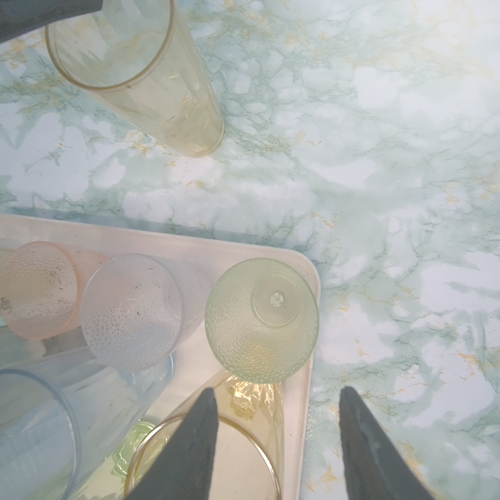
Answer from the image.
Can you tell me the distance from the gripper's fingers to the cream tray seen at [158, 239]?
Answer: 0.241 meters.
